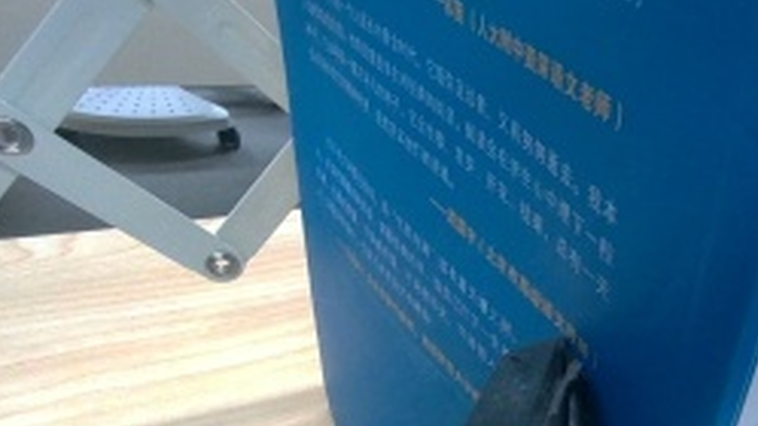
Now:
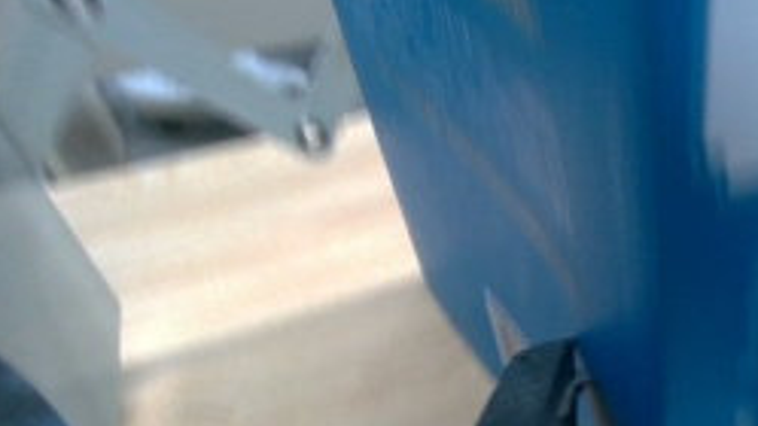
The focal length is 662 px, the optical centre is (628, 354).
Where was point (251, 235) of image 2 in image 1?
[143, 331]
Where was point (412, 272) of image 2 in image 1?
[302, 389]
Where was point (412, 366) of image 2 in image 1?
out of view
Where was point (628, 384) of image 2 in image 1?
on the gripper
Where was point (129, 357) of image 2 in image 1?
out of view
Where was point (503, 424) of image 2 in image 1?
on the gripper
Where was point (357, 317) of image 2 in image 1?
out of view
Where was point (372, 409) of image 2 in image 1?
out of view
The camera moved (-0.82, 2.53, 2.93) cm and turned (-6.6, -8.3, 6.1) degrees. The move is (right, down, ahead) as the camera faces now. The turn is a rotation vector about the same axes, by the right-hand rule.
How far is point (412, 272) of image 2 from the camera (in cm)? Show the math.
In image 1: (302, 389)
Lens distortion: small
Corrected for the turn = (302, 389) rotated by (6.6, 8.3, -6.1) degrees = (416, 340)
Shift in y = 340 − 272 = 68 px
Pixels from centre = 340 − 354 = -14 px
Depth = (focal length × move down − pixels from centre × move ahead) / shift = (662 × 2.53 − (-14) × 2.93) / 68 = (1674.86 − (-41.02)) / 68 = 1715.88 / 68 = 25.2 cm
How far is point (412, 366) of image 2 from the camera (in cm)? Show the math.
In image 1: out of view, so can't triangulate
Depth ≈ 20.8 cm
